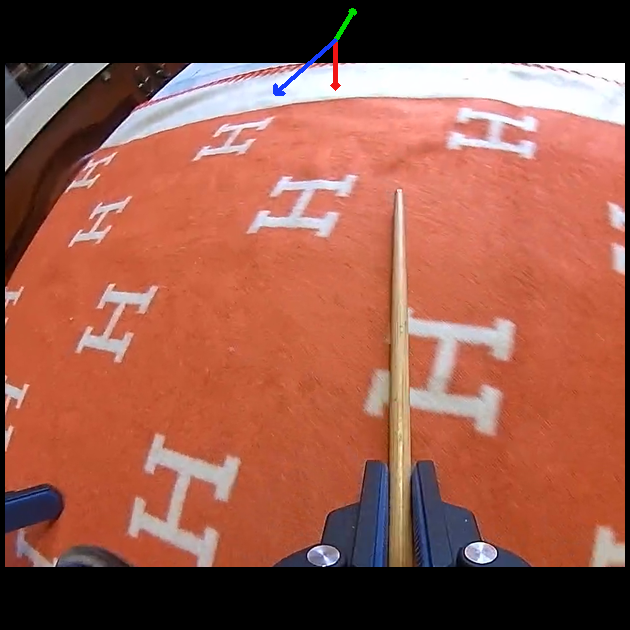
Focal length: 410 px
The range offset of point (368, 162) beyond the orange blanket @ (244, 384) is 2.0 inches.
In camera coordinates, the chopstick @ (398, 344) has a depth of 5.7 inches.
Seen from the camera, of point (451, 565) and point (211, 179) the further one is point (211, 179).
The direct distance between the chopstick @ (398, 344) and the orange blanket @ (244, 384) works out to 2.5 inches.
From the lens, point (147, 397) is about 6.9 inches away.
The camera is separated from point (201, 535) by 5.3 inches.
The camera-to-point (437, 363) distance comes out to 5.6 inches.
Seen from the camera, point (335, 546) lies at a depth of 3.0 inches.
